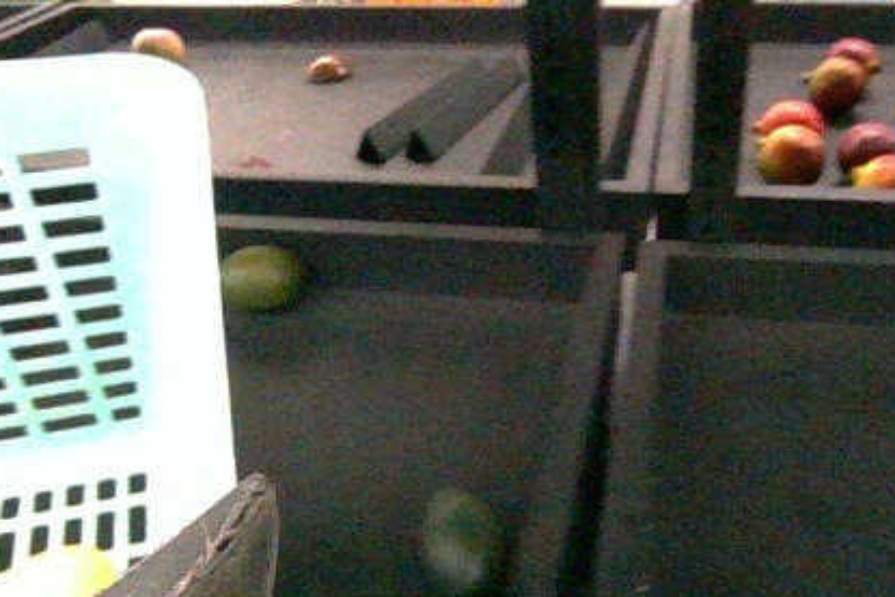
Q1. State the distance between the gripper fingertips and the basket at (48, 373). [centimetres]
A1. 36

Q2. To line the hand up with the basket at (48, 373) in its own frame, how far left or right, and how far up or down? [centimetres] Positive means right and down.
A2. [-24, 14]

